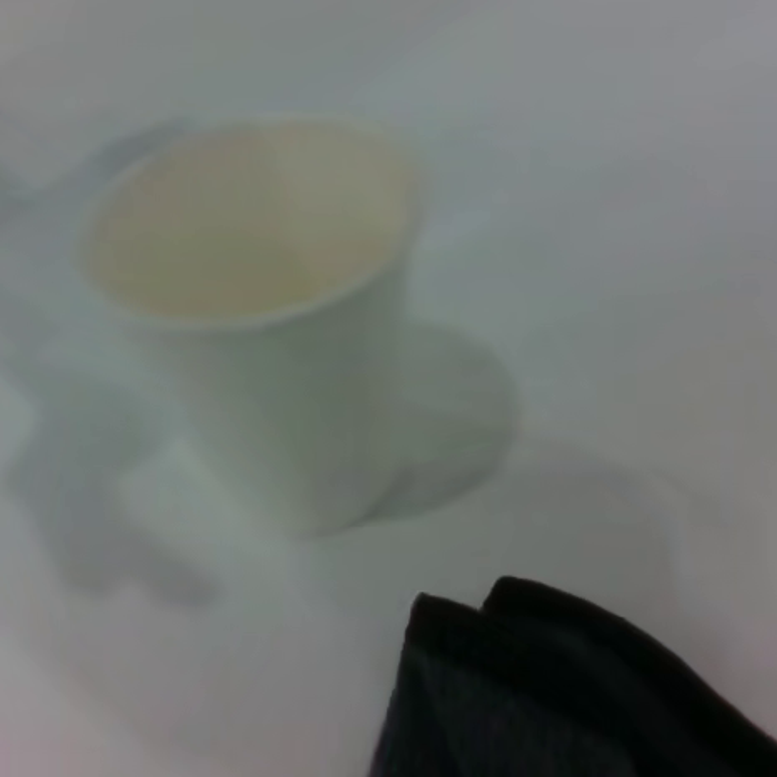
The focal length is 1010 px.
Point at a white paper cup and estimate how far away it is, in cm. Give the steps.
Location: (247, 252)
Edge pixels: (231, 503), (258, 122)
Size in pixels = √((258 − 231)² + (503 − 122)²) = 382 px
True size ≈ 9.9 cm
Distance from the camera = focal length × true size / size in pixels = 1010 × 9.9 / 382 = 26.2 cm
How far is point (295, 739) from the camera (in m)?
0.22
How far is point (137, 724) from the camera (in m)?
0.23
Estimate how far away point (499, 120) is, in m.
0.36
